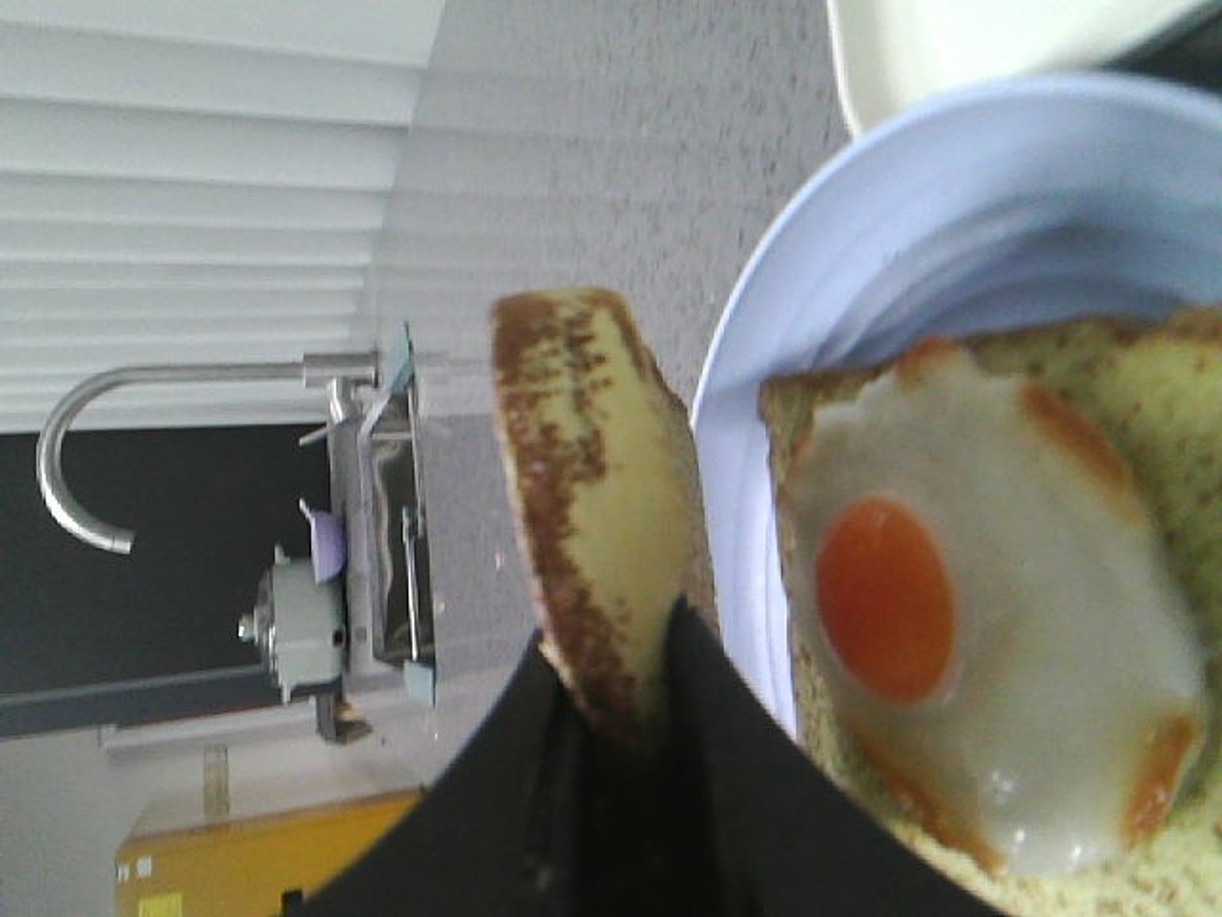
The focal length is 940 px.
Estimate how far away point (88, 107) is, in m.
0.802
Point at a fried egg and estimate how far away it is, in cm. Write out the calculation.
Position in the image: (990, 610)
Edges: (879, 378), (1111, 855)
Size in the image = √((1111 - 879)² + (855 - 378)²) = 530 px
True size ≈ 9.0 cm
Depth = focal length · true size / size in the image = 940 · 9.0 / 530 = 16.0 cm
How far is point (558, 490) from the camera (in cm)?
9.9
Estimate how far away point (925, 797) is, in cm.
17.8
